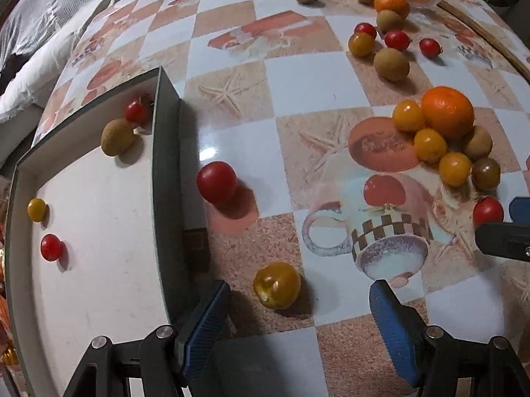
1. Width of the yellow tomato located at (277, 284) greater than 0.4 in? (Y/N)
Y.
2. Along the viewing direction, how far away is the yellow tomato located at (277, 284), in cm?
10.8 cm.
